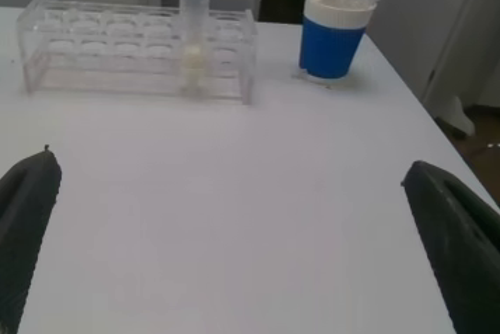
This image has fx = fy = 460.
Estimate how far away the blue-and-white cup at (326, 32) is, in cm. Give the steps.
True span ≈ 6.4 cm
Endpoints: (303, 30), (361, 36)
Apparent span = √((361 - 303)² + (36 - 30)²) = 58 px
Depth = focal length · true span / apparent span = 460 · 6.4 / 58 = 50.8 cm
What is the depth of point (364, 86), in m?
0.54
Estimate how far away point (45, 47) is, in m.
0.48
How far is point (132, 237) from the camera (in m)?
0.33
